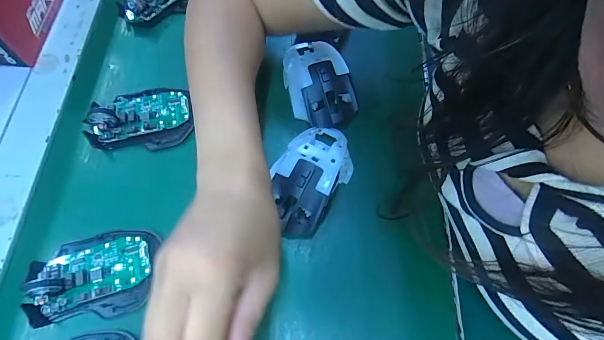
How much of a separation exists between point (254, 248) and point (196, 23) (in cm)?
19.0

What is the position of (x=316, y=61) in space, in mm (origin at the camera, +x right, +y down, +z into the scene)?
(15, -112, 358)

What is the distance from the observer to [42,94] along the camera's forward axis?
0.389 meters

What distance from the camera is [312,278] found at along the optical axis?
31.8 centimetres

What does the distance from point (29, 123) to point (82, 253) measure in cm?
16.6

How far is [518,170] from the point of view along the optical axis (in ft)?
0.670

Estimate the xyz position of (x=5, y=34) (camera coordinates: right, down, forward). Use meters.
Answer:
(-0.315, -0.143, 0.369)

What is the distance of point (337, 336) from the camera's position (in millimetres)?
298

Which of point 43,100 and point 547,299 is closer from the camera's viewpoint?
point 547,299

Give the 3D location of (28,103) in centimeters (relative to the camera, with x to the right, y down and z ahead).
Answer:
(-30.3, -7.4, 38.4)

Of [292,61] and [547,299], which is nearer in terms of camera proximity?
[547,299]

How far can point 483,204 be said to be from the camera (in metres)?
0.243

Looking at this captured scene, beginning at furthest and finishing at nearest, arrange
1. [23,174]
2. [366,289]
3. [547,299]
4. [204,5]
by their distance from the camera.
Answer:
[23,174] → [366,289] → [204,5] → [547,299]

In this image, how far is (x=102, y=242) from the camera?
32.4cm

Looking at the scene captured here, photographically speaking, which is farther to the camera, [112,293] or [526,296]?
[112,293]

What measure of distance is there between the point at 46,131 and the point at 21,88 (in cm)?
8.7

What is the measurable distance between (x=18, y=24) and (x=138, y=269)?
315 mm

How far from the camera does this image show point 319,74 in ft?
1.138

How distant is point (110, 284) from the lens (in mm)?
302

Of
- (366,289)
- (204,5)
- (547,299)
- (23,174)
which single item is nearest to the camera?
(547,299)

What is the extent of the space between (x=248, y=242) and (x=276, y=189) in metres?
0.127

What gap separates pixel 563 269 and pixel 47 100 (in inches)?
19.17

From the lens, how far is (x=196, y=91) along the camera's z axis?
0.867 feet
